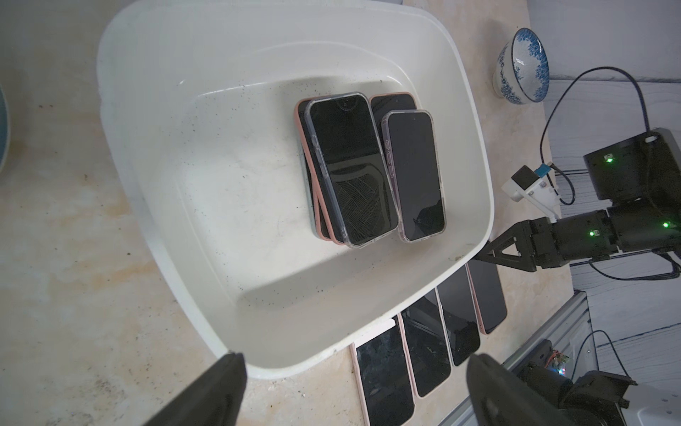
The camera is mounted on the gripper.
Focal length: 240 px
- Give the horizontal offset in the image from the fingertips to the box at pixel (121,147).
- Close to 13.6 centimeters left.
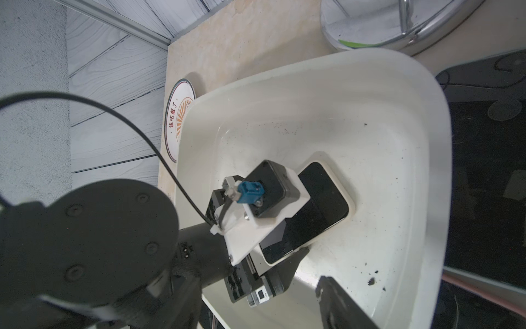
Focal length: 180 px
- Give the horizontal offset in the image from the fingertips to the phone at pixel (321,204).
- Close to 6.6 centimeters right.
